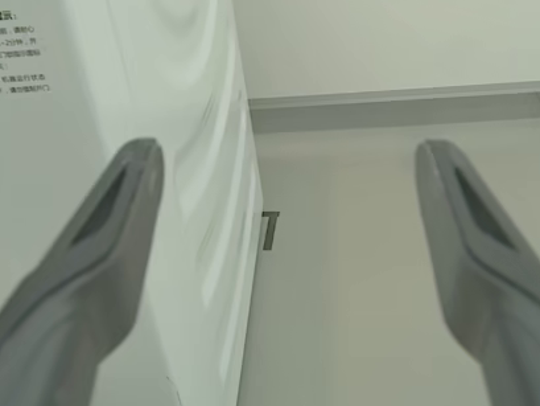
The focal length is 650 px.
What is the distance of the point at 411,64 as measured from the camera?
105.1 cm

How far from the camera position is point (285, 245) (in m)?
0.966

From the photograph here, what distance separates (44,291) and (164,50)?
0.435 m

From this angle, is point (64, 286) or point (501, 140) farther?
point (501, 140)

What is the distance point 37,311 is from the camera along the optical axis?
77 mm

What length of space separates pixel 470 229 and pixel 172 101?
1.436ft

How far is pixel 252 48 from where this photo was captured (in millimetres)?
1043

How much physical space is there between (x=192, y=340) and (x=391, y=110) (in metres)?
0.865

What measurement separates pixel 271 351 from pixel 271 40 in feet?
1.660

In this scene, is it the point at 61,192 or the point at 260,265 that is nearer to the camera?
the point at 61,192

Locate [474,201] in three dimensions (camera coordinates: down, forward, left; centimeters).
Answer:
(-0.1, 10.2, -3.2)

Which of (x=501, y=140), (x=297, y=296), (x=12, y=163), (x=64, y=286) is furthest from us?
(x=501, y=140)

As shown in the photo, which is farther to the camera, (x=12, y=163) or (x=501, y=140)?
(x=501, y=140)

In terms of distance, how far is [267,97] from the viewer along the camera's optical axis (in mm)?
1095

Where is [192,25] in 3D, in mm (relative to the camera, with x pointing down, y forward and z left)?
(-165, 584, 75)

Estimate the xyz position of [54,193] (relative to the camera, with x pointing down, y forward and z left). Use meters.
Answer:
(-0.007, 0.385, 0.131)

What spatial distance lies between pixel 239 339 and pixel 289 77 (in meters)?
0.496

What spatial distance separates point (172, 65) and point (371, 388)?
1.386 ft

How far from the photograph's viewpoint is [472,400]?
27.22 inches

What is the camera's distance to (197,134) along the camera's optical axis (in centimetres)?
59.0

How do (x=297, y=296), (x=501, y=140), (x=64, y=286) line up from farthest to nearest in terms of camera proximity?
1. (x=501, y=140)
2. (x=297, y=296)
3. (x=64, y=286)

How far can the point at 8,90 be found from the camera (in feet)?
1.141

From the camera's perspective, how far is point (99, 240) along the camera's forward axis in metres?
0.087
